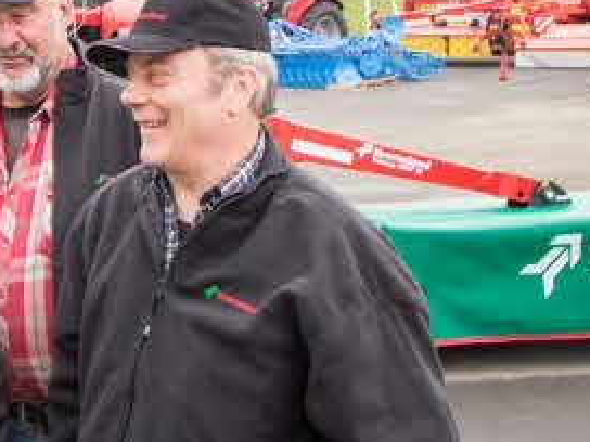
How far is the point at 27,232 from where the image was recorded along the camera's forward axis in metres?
2.60

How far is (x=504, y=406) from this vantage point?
561cm

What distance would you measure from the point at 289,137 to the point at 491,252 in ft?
3.28

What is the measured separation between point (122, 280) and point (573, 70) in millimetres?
23954

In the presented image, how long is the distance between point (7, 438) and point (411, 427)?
1004 millimetres

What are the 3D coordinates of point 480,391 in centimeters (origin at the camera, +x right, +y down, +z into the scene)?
(74, 70, 581)

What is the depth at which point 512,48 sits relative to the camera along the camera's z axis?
25.9 meters

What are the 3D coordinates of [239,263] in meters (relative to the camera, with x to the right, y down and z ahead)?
(-0.08, 0.06, 1.99)

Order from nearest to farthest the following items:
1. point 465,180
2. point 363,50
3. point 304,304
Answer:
point 304,304 < point 465,180 < point 363,50

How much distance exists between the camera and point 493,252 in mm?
6023

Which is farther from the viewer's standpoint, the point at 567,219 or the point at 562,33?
the point at 562,33

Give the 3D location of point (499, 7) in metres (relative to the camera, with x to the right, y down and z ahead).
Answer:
(3.65, -3.88, 26.49)

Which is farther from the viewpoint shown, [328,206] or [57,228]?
[57,228]

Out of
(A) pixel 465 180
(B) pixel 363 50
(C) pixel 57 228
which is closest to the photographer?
(C) pixel 57 228

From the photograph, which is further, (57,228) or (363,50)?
(363,50)

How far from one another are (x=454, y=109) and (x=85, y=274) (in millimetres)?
16380

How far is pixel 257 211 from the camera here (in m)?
2.04

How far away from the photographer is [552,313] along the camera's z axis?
614 cm

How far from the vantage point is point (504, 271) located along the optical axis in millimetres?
6050

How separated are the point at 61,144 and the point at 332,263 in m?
0.89

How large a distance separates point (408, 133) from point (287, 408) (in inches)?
549

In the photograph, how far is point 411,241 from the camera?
19.6 ft

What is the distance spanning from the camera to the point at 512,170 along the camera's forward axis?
12.2 m
